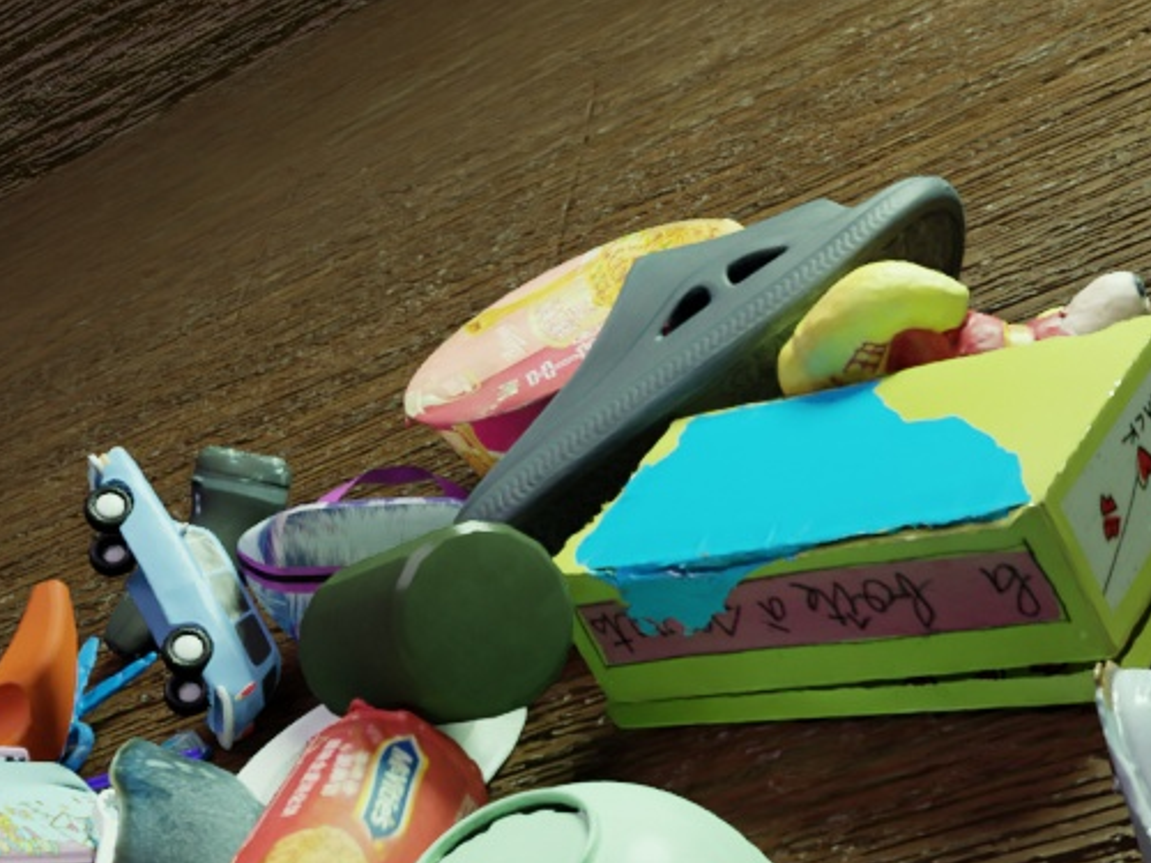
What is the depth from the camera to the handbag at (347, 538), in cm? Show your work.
Edges: (260, 618), (449, 479)
Real span across the view ≈ 11.3 cm
Span in pixels = √((449 − 260)² + (618 − 479)²) = 235 px
Focal length ≈ 2110 px
Depth = focal length × real span / span in pixels = 2110 × 11.3 / 235 = 101.5 cm
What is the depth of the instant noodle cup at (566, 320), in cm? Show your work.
Edges: (470, 467), (732, 218)
Real span across the view ≈ 17.6 cm
Span in pixels = √((732 − 470)² + (467 − 218)²) = 361 px
Depth = focal length × real span / span in pixels = 2110 × 17.6 / 361 = 102.9 cm
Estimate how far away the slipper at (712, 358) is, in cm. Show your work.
Edges: (463, 510), (941, 178)
Real span across the view ≈ 25.0 cm
Span in pixels = √((941 − 463)² + (510 − 178)²) = 582 px
Depth = focal length × real span / span in pixels = 2110 × 25.0 / 582 = 90.6 cm
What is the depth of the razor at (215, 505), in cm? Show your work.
Edges: (284, 460), (103, 642)
Real span across the view ≈ 14.1 cm
Span in pixels = √((284 − 103)² + (642 − 460)²) = 257 px
Depth = focal length × real span / span in pixels = 2110 × 14.1 / 257 = 115.8 cm
